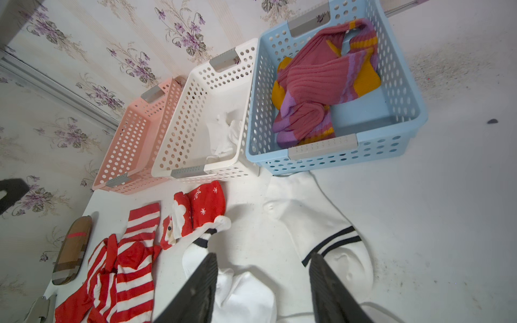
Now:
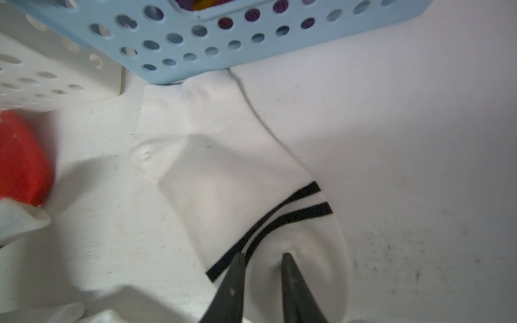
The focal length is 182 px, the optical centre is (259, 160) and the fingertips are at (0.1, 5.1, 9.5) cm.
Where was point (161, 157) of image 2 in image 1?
[278, 208]
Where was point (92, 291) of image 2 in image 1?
[237, 265]
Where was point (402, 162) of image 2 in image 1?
[394, 224]
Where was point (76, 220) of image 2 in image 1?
[233, 231]
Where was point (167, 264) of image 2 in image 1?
[273, 258]
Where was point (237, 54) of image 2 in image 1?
[313, 167]
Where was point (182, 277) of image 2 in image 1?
[280, 265]
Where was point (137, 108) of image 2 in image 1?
[265, 184]
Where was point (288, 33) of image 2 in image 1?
[335, 161]
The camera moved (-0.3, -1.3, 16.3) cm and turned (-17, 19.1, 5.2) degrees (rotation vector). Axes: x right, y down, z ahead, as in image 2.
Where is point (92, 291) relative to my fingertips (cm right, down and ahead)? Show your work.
Match in image 1: (237, 265)
Lens distortion: small
Corrected for the turn = (237, 265) rotated by (17, -19.1, -5.2) degrees = (184, 212)
Shift in x = 184 − 92 = 92 px
Pixels from centre = 184 − 259 = -75 px
Depth = (focal length × move right − pixels from centre × move ahead) ÷ shift = (182 × (-0.3) − (-75) × 16.3) ÷ 92 = (-54.6 − (-1222.5)) ÷ 92 = 1167.9 ÷ 92 = 12.7 cm
Right of the camera ≈ -11.8 cm
Down from the camera ≈ 8.6 cm
From the fingertips = (right, down, depth) − fingertips = (-11.8, 8.6, 12.7) − (0.1, 5.1, 9.5) = (-11.9, 3.5, 3.2) cm
Is that point where the fingertips would close? no
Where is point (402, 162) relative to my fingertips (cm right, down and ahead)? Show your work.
Match in image 1: (394, 224)
Lens distortion: small
Corrected for the turn = (394, 224) rotated by (17, -19.1, -5.2) degrees = (314, 154)
Shift in x = 314 − 402 = -88 px
Pixels from centre = 314 − 259 = 55 px
Depth = (focal length × move right − pixels from centre × move ahead) ÷ shift = (182 × (-0.3) − 55 × 16.3) ÷ (-88) = (-54.6 − 896.5) ÷ (-88) = -951.1 ÷ (-88) = 10.8 cm
Right of the camera = (x − centre x) × depth ÷ focal length = (402 − 259) × 10.8 ÷ 182 = 8.5 cm
Down from the camera = (y − centre y) × depth ÷ focal length = (162 − 160) × 10.8 ÷ 182 = 0.1 cm
From the fingertips = (right, down, depth) − fingertips = (8.5, 0.1, 10.8) − (0.1, 5.1, 9.5) = (8.4, -5.0, 1.3) cm
Is that point where the fingertips would close? no
